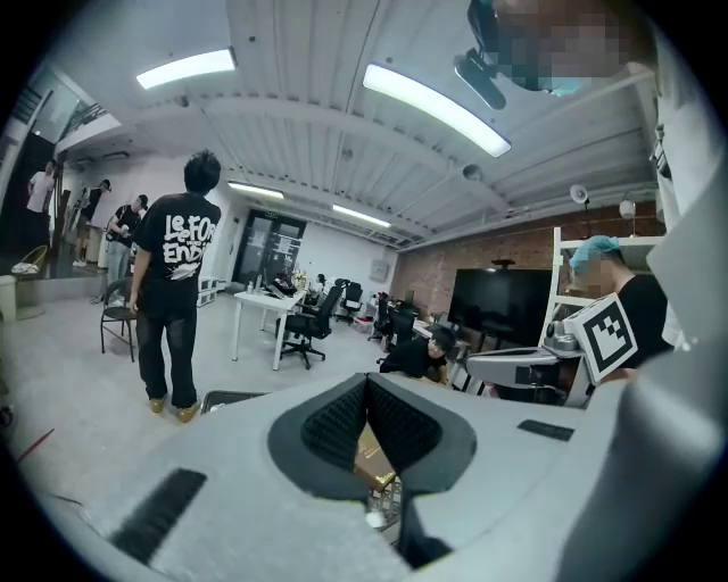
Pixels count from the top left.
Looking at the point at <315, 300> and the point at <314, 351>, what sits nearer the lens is the point at <314, 351>.
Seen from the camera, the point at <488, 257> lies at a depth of 2.23 m.
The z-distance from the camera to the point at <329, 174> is 2.63 m.
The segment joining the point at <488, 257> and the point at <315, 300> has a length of 3.48 m.
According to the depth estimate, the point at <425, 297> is 3.51 m from the camera.
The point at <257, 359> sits 1.76 m from the camera.
